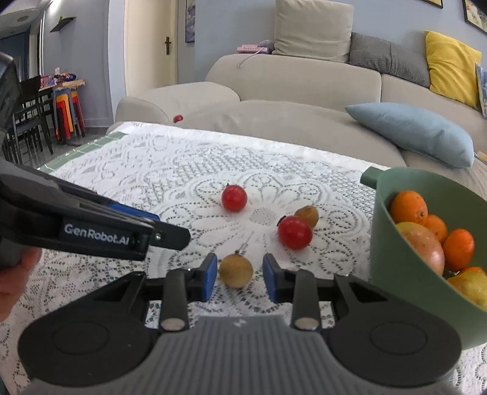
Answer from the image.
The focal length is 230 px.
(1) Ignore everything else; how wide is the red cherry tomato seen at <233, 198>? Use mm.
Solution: 30mm
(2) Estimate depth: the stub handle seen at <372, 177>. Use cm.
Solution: 16.4cm
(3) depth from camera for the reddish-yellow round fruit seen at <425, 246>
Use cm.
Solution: 13.1cm
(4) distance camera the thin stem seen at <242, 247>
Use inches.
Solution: 8.4in
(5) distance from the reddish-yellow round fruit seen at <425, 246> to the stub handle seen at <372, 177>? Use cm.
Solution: 7.2cm
